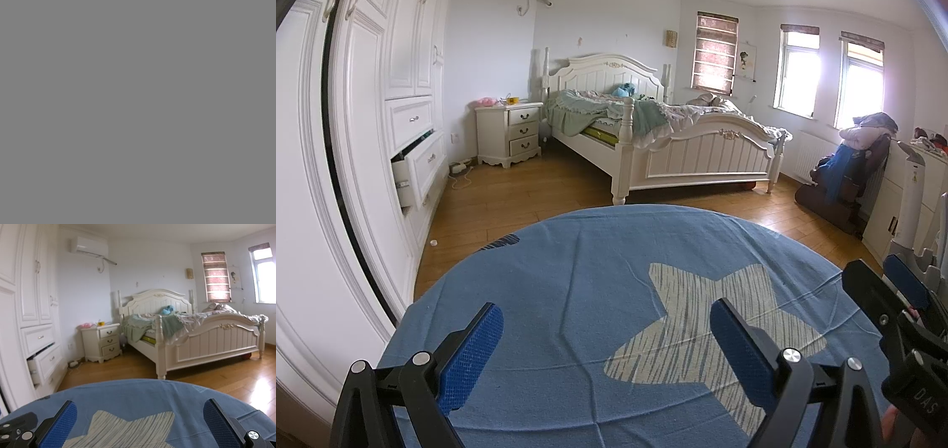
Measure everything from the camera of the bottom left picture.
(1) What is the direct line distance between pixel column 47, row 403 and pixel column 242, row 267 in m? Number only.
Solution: 4.29
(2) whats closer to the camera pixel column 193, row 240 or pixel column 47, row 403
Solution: pixel column 47, row 403
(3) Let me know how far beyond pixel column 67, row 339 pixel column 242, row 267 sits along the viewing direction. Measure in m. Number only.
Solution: 0.51
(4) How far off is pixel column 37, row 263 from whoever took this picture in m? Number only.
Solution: 1.25
